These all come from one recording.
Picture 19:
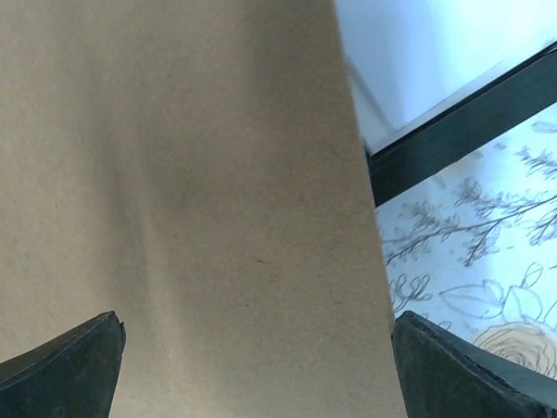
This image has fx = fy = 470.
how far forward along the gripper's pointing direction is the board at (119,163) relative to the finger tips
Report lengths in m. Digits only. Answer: 0.064
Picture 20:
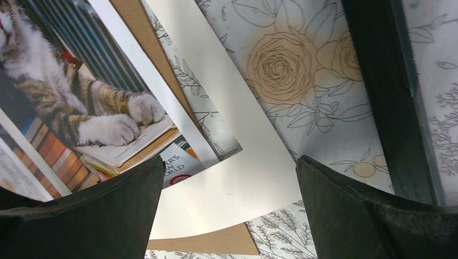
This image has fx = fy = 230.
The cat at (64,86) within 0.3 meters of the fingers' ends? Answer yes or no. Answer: yes
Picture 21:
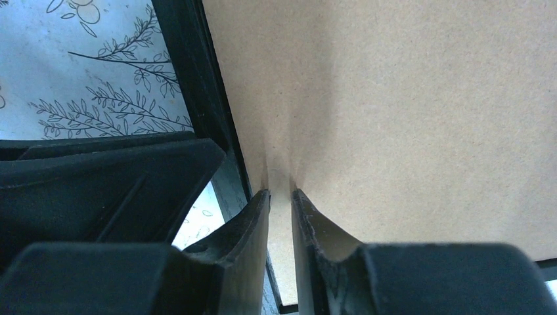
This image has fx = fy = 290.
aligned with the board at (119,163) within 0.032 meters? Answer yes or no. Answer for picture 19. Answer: no
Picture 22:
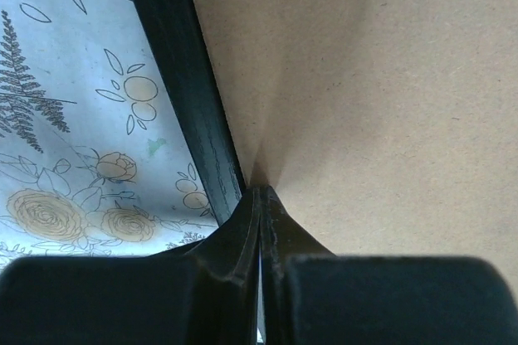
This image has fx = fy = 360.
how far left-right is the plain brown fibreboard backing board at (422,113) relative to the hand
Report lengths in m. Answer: 0.057 right
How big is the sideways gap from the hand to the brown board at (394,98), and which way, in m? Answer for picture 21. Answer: 0.053 right
